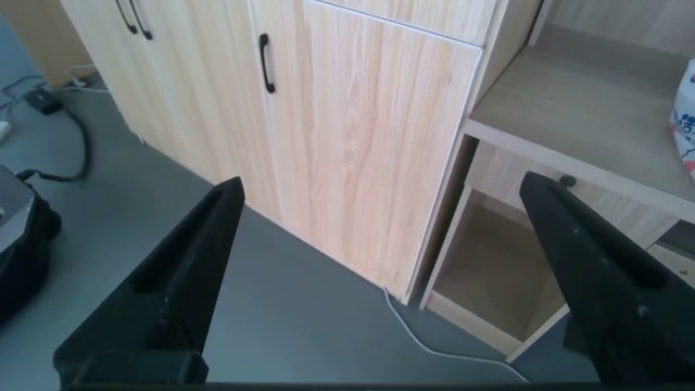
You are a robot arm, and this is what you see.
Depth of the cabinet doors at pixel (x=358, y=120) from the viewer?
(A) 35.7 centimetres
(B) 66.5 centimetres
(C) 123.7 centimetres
(B)
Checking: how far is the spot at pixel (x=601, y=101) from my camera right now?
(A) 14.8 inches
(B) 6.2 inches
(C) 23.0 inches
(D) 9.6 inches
(C)
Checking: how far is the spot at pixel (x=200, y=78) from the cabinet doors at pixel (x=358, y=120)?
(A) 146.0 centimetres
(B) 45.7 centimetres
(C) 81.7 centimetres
(B)
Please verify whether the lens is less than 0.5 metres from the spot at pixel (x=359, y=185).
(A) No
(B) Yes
(A)
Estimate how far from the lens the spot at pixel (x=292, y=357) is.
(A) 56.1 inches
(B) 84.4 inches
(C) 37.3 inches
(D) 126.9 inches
(C)
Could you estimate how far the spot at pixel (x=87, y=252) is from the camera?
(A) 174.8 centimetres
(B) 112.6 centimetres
(B)
